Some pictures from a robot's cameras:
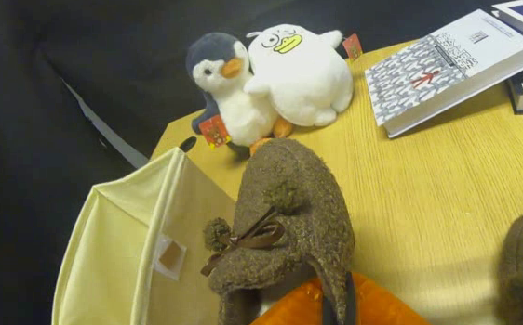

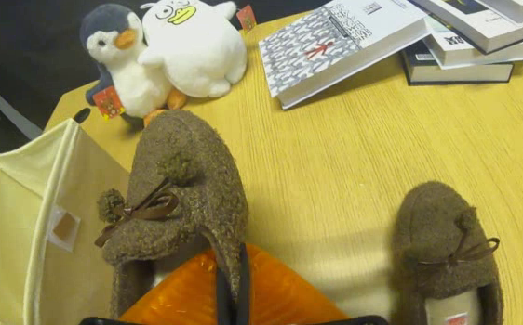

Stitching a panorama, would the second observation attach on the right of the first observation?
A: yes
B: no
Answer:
A: yes
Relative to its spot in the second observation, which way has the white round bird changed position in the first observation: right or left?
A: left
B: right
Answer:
B: right
